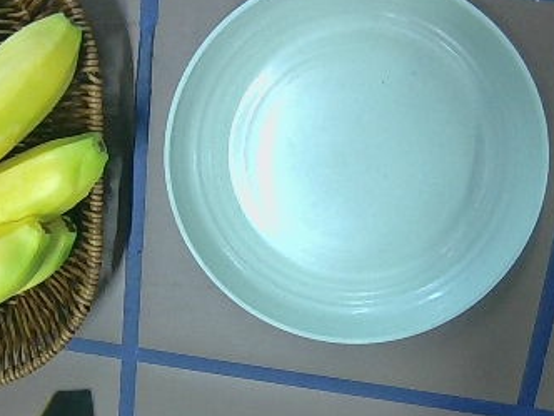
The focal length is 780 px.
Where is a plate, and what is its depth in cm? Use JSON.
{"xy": [356, 149], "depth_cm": 41.7}
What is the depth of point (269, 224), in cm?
43.3
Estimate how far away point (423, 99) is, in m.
0.40
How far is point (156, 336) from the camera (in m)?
0.47
